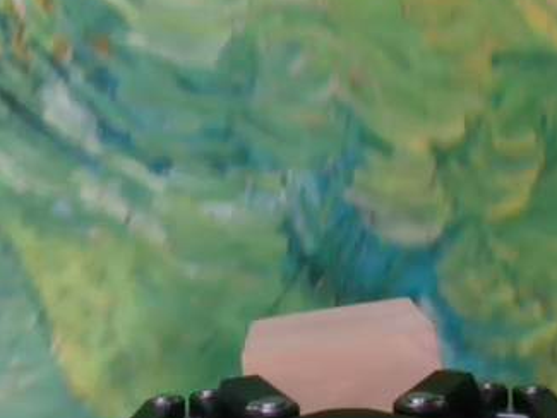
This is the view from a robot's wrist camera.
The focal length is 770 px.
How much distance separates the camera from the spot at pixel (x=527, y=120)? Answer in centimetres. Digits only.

42.9

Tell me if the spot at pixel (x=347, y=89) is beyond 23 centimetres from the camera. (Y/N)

Y

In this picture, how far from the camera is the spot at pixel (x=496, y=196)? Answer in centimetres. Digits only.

43.5

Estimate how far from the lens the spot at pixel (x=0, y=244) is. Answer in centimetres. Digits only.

44.8

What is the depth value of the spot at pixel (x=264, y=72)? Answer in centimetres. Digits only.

43.2

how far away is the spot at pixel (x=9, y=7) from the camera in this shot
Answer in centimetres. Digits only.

43.4

